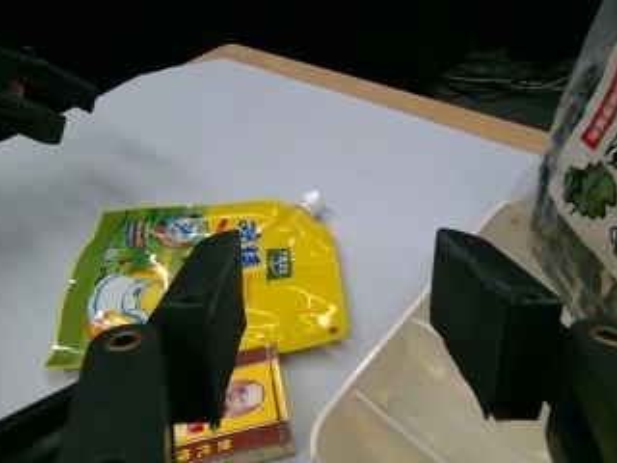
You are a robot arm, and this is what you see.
Which is nearer to us in this shot, the point at x=267, y=245 or the point at x=423, y=151? Format: JSON
Answer: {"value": "point at x=267, y=245"}
What depth would a depth sensor at the camera report for the point at x=602, y=276, in centimetres? Format: JSON
Answer: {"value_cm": 19.7}
Work out how far the point at x=556, y=207 is from the camera's viewpoint. Give it in centimetres. Format: JSON
Answer: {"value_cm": 22.8}
Tell me if the point at x=523, y=191 is nearer to the camera than 80 cm. Format: JSON
Answer: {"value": true}
